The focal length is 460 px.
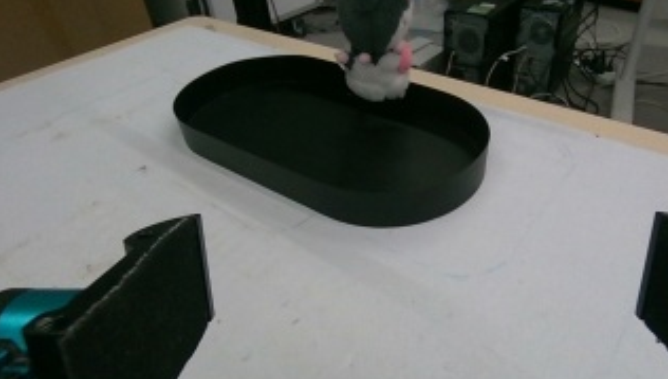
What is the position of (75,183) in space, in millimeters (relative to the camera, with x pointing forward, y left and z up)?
(398, 212, 5)

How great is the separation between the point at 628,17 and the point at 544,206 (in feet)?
8.56

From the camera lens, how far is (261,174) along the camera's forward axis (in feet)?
1.17

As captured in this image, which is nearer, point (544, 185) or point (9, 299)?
point (9, 299)

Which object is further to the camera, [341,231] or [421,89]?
[421,89]

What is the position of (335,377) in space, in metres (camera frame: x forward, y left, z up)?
(0.226, -0.001, -0.094)

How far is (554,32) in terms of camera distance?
5.098 feet

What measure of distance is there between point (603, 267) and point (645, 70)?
6.605 feet

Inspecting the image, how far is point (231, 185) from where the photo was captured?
370 mm

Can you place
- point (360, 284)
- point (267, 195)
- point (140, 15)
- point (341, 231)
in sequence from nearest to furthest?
point (360, 284), point (341, 231), point (267, 195), point (140, 15)

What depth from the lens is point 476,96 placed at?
481 millimetres

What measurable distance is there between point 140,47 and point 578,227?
1.952 feet

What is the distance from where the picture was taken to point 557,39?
157.7 centimetres

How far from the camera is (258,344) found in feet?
0.82

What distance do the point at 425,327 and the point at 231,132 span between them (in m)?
0.27

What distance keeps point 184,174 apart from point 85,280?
11.5 centimetres

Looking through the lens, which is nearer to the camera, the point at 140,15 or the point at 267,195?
the point at 267,195

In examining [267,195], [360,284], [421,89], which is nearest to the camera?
[360,284]

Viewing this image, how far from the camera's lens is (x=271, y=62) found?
0.49m

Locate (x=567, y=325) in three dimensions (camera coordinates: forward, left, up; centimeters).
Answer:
(23.2, -12.5, -7.2)

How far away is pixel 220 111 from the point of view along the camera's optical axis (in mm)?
469

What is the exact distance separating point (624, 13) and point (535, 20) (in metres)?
1.20

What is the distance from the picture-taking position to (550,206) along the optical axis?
12.07 inches
